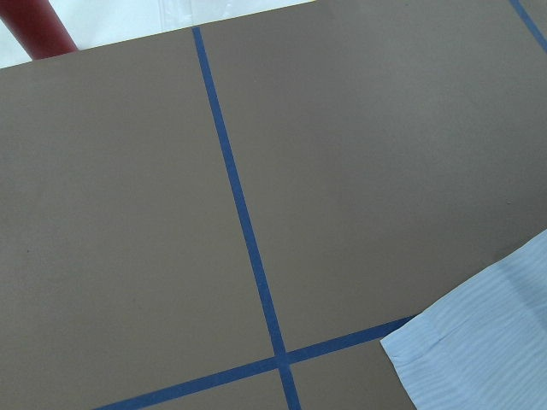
* **camera range to the spot at pixel (444, 236):** 0.385 m
* **straight-line distance the spot at pixel (20, 261) to the spot at pixel (54, 311):** 0.063 m
* **more distant: the spot at pixel (420, 395) or the spot at pixel (371, 38):** The spot at pixel (371, 38)
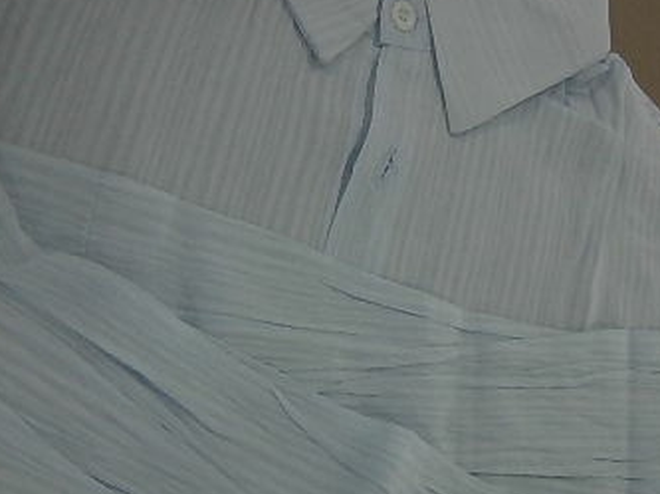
* **camera range to the spot at pixel (341, 381):** 0.343 m
* **straight-line distance the spot at pixel (276, 316) to the spot at pixel (627, 403):** 0.175 m
* **more distant: the spot at pixel (161, 443) or the spot at pixel (627, 403):** The spot at pixel (627, 403)
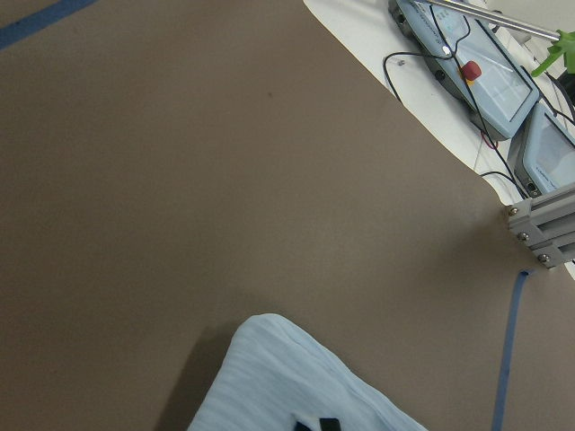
* **camera range to the spot at pixel (312, 107):** 0.329 m
* **straight-line distance the spot at pixel (32, 384) to the spot at pixel (296, 267):** 0.149 m
* **more distant: the spot at pixel (5, 88) or the spot at pixel (32, 384):** The spot at pixel (5, 88)
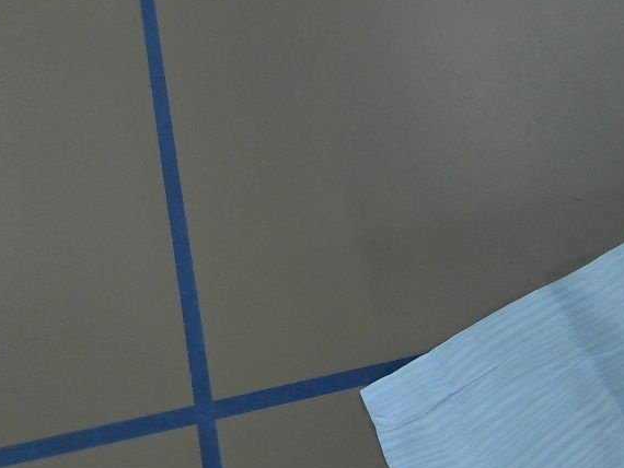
* **camera range to the spot at pixel (391, 188):** 0.330 m
* **straight-line distance the spot at pixel (397, 428) to the spot at pixel (14, 364):** 0.216 m
